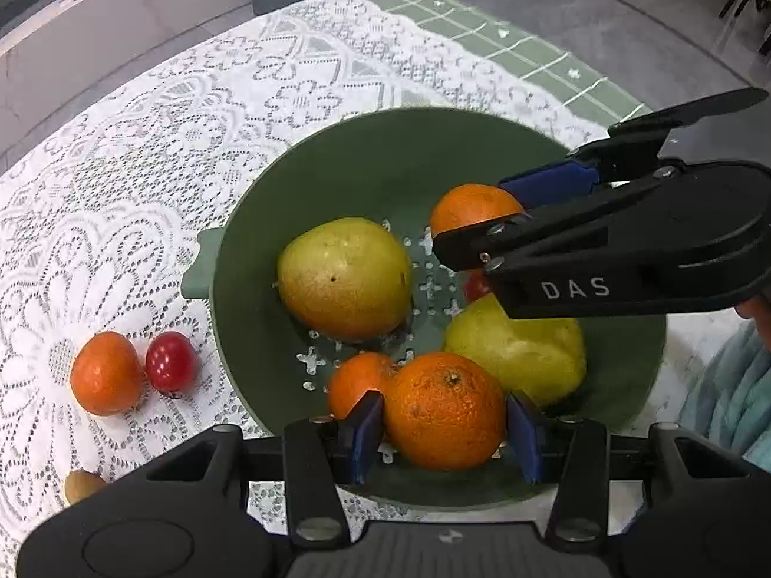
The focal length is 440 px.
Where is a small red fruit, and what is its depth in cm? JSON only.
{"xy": [170, 365], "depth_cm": 19.7}
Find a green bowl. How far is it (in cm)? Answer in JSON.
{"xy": [383, 168], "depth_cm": 23.5}
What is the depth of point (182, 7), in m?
1.008
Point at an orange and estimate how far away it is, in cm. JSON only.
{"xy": [445, 415], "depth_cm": 13.5}
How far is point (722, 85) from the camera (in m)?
1.371
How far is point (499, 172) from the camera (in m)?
0.246
